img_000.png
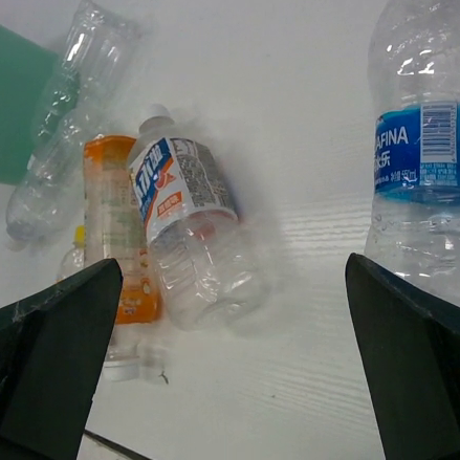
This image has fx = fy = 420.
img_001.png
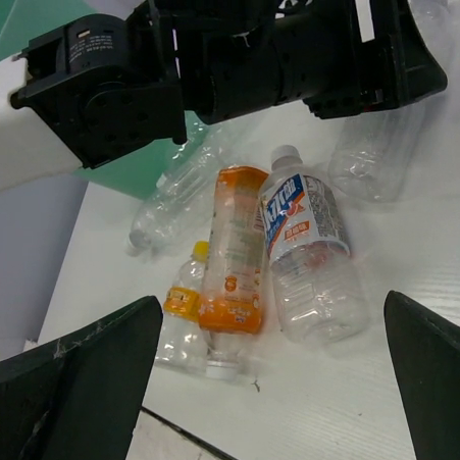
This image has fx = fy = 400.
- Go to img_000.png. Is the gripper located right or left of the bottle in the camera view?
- left
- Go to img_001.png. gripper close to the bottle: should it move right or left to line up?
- right
